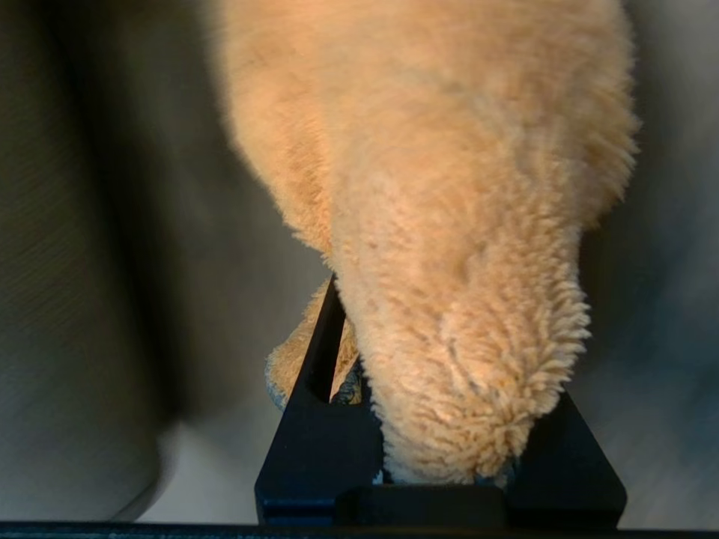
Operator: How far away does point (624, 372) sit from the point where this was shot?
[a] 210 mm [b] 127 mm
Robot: b
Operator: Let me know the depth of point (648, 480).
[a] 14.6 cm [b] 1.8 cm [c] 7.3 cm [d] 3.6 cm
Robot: a
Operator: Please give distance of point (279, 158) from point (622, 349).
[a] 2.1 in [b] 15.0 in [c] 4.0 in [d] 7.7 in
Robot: c
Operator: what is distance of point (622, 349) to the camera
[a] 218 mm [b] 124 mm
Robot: b
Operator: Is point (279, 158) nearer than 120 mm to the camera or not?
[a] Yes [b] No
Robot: a
